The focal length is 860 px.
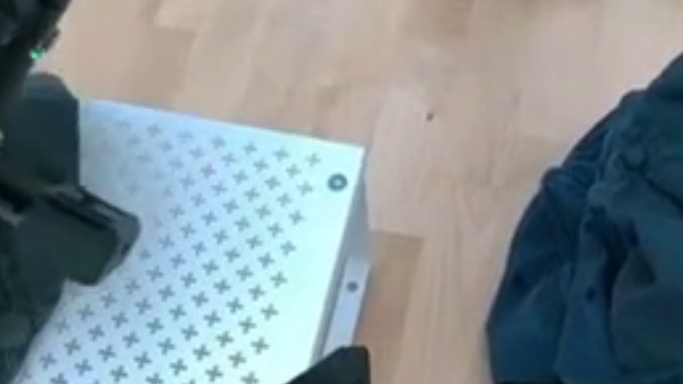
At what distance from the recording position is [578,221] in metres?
0.50

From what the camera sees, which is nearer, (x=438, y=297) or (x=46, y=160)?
(x=46, y=160)

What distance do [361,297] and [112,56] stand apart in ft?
0.84

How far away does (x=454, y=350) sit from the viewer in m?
0.52

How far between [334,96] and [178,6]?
0.14 metres

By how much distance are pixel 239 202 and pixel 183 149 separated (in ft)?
0.14

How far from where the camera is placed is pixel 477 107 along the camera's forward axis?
23.61 inches

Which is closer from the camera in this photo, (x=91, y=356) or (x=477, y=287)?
(x=91, y=356)

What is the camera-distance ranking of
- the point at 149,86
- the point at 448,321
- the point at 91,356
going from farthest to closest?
1. the point at 149,86
2. the point at 448,321
3. the point at 91,356

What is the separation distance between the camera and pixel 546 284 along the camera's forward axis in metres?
0.51

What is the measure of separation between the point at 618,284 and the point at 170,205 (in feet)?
0.76

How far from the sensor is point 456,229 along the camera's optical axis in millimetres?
557

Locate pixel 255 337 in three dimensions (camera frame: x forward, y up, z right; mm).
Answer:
(388, -65, -37)

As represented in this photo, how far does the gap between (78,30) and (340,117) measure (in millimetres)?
203

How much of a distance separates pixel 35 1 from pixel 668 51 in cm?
46.0

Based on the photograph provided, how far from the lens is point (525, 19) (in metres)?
0.63

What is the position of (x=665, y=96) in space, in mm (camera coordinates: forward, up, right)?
(471, 54, 185)

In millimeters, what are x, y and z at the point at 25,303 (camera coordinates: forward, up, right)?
(381, -48, -132)

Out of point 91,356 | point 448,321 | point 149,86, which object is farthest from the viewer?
point 149,86

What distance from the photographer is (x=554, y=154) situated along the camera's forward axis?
1.898ft

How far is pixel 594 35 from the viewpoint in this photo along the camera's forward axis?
623 millimetres

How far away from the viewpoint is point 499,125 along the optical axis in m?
0.59

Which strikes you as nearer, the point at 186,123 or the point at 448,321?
the point at 186,123
